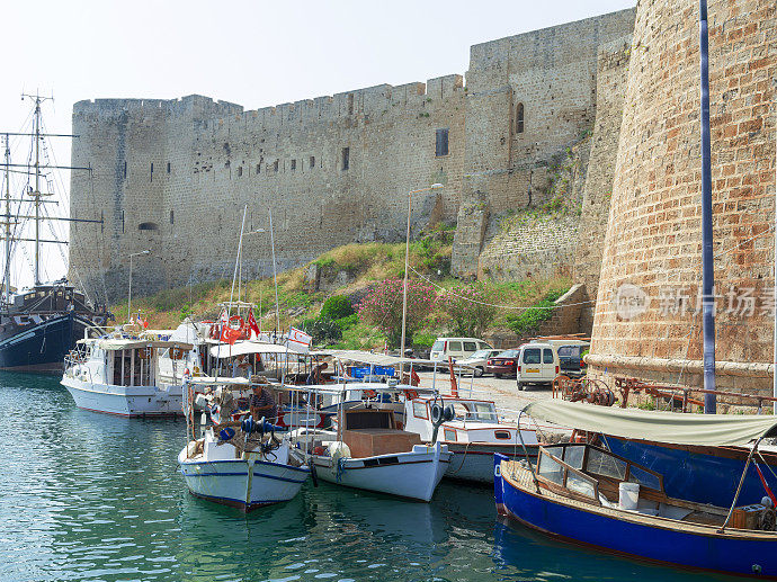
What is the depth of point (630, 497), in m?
9.719
